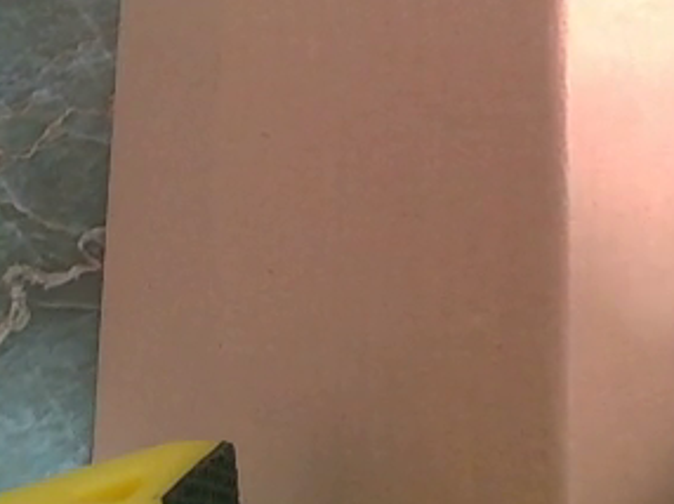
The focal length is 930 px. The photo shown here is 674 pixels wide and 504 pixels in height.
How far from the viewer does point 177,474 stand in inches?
3.38

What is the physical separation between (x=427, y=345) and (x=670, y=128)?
0.100ft

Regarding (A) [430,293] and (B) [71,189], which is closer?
(A) [430,293]

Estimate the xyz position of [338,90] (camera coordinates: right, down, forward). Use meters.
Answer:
(0.000, -0.018, 0.101)

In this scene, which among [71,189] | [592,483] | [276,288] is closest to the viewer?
[592,483]

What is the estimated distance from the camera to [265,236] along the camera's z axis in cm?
11.3

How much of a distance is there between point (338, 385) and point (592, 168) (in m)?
0.038

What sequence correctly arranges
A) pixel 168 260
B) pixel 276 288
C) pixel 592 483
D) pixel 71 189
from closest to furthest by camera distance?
pixel 592 483
pixel 276 288
pixel 168 260
pixel 71 189

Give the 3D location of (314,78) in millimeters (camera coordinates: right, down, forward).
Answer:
(-2, -20, 105)

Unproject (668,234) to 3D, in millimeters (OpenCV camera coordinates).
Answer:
(30, -1, 83)

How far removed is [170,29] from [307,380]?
0.061 meters

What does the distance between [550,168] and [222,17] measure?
0.063 metres

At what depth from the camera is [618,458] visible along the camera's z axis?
0.261ft

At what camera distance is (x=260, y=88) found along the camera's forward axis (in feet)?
0.377

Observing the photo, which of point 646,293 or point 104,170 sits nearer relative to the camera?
point 646,293

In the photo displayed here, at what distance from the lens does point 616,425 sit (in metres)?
0.079

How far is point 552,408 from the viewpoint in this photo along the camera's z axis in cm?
7.7

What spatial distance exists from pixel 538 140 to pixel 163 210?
0.072 m

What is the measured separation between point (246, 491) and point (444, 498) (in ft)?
0.116

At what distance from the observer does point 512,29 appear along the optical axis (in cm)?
8.0

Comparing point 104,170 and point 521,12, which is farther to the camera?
point 104,170

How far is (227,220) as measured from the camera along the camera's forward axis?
12.1cm

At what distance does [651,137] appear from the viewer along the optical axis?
0.267ft
